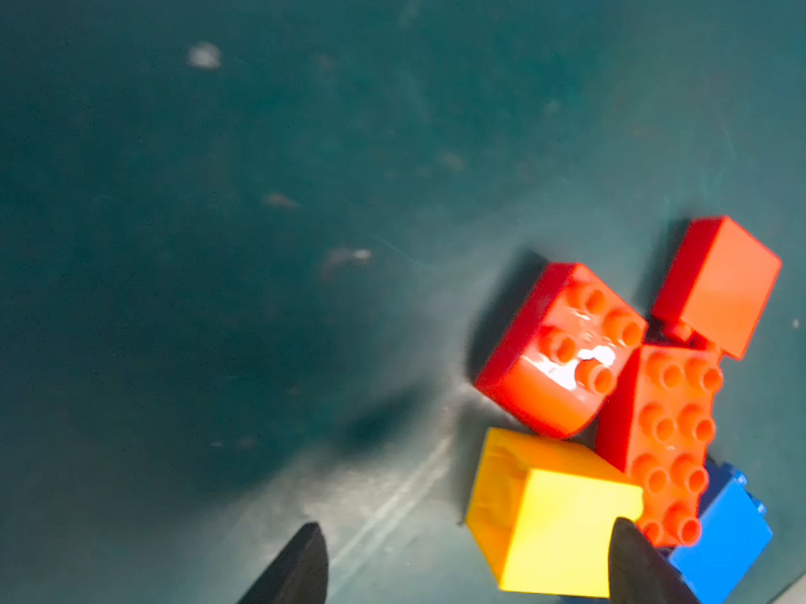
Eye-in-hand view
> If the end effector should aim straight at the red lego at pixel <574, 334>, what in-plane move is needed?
That's 1.2 inches to the right and 0.3 inches up.
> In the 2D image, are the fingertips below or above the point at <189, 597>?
The fingertips appear above the point at <189, 597> in the 2D image.
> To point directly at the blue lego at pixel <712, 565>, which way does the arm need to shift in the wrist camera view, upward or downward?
Down.
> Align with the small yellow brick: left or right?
Right for the small yellow brick.
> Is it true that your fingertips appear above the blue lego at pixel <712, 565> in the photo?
Yes.
